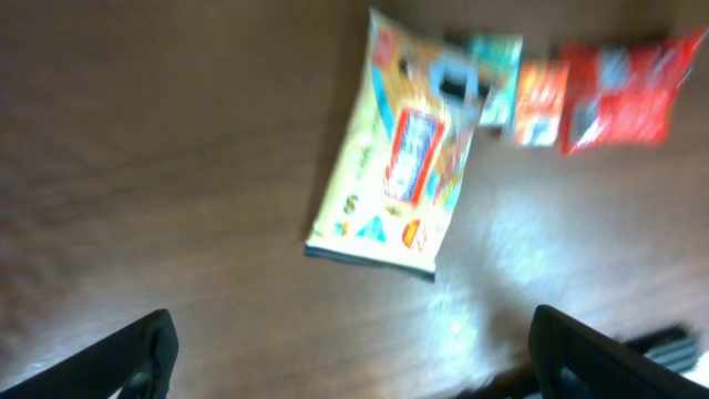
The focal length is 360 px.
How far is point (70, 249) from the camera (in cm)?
30.6
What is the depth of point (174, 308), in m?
0.338
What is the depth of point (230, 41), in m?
0.300
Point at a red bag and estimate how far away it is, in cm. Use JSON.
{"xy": [626, 79], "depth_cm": 35.6}
